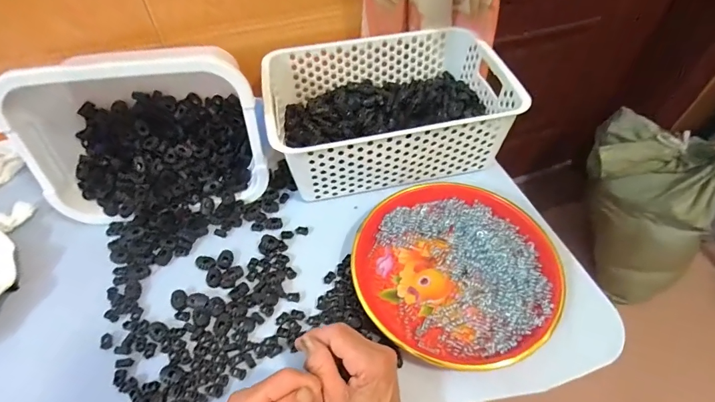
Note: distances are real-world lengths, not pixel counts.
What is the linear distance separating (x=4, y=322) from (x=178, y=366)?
0.204 m

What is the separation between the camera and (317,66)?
55.0cm

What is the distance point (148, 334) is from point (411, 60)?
50.3 cm

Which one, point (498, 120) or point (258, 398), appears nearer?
point (258, 398)

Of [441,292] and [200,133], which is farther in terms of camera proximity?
[200,133]

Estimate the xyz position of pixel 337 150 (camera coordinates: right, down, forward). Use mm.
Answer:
(-22, -56, 416)

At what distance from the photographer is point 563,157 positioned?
1.525 metres

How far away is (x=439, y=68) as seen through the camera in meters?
0.596

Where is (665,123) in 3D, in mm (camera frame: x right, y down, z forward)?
(1049, -265, 1270)

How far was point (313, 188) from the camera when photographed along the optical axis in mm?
472

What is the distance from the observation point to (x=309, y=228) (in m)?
0.471

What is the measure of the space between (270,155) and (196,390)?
0.306m

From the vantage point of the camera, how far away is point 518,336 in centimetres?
36.8

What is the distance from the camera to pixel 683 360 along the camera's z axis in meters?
1.412

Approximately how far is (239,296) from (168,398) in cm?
11.2

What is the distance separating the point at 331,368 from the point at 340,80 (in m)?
0.419

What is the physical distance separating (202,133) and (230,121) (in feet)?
0.133

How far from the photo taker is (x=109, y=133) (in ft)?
1.611

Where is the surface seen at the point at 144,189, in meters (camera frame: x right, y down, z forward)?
(-0.273, -0.014, 0.480)

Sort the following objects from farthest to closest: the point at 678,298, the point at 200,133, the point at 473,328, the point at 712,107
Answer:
the point at 678,298, the point at 712,107, the point at 200,133, the point at 473,328

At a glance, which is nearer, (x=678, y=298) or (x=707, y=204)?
(x=707, y=204)

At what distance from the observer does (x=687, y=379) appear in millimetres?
1390

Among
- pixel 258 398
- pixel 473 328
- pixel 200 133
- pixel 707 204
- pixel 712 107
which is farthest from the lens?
pixel 712 107
